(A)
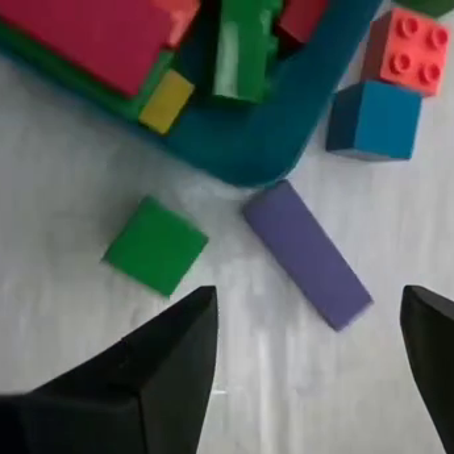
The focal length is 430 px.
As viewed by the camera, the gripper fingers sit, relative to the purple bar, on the left.
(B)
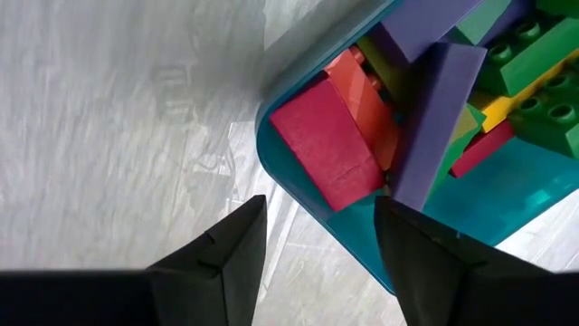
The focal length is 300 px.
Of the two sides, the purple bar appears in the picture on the right.
